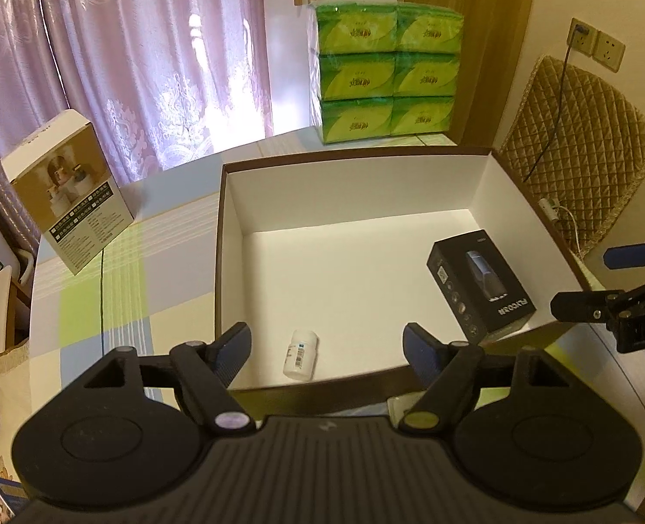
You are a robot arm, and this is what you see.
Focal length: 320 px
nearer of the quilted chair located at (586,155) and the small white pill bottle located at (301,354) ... small white pill bottle
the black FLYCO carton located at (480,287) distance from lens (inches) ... 12.7
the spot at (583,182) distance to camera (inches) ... 24.6
